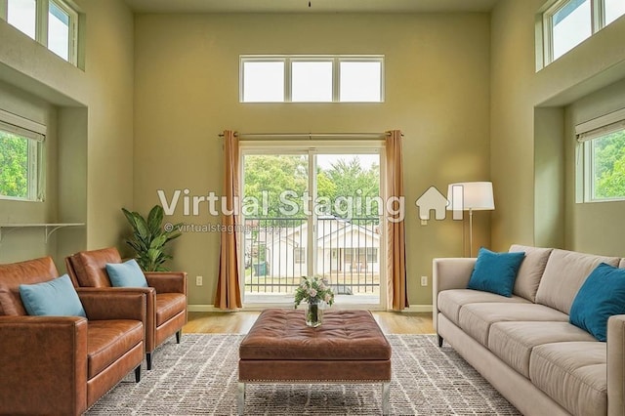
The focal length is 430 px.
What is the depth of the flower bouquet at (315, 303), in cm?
310.2
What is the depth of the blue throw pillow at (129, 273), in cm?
383.8
